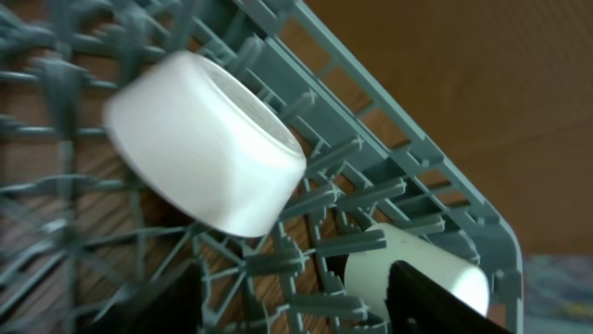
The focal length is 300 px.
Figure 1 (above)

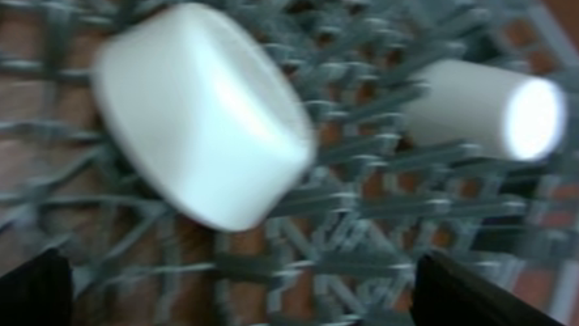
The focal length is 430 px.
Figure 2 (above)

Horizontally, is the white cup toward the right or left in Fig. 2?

Left.

